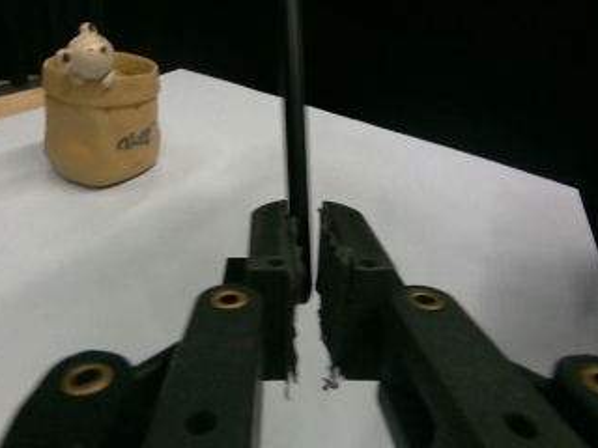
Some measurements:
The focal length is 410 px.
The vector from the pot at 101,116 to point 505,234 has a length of 0.32 metres.
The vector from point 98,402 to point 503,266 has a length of 0.30 metres.
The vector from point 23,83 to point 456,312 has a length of 2.61 metres.
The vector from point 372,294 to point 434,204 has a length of 0.30 metres.
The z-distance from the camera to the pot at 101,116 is 0.26 metres.
